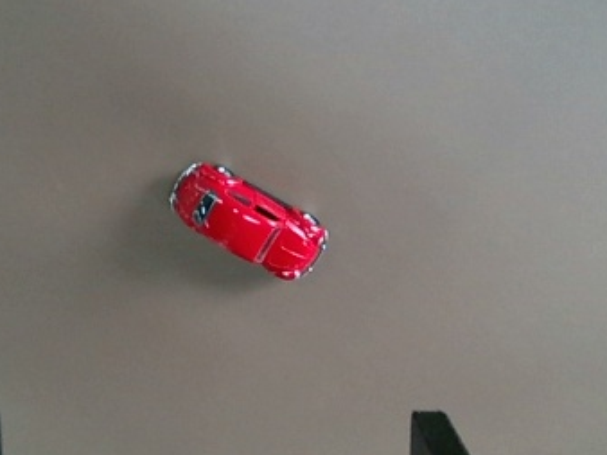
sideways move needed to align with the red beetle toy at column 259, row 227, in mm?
It comes to 15 mm right.

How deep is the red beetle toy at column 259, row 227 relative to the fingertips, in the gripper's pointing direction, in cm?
Still 29.3 cm.

